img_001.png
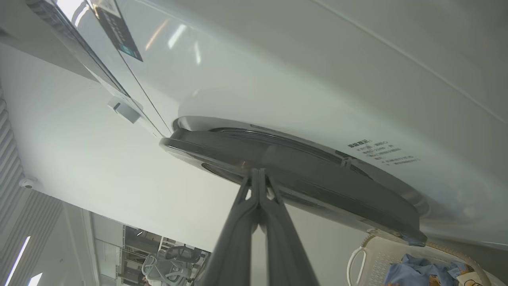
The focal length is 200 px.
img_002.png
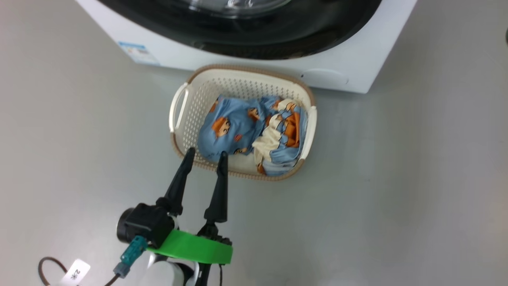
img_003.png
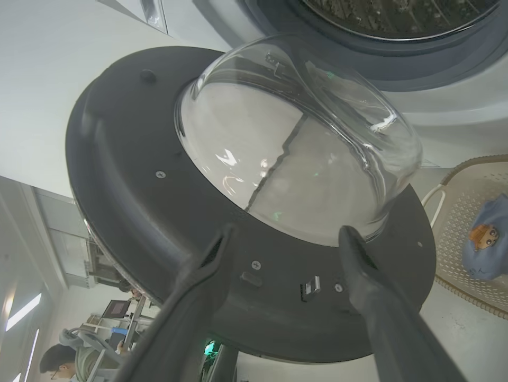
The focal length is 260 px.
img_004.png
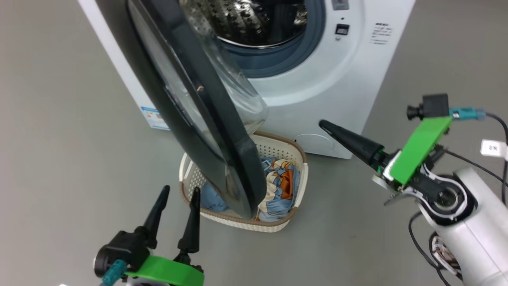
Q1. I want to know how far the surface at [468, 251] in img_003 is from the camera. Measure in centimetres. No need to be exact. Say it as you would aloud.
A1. Forty-two centimetres

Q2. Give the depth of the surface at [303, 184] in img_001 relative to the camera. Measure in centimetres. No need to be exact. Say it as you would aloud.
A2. Sixteen centimetres

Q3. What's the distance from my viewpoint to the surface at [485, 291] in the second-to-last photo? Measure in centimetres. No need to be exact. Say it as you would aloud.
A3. Forty centimetres

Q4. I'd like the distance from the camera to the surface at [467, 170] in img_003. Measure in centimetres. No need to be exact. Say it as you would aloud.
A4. Forty-five centimetres

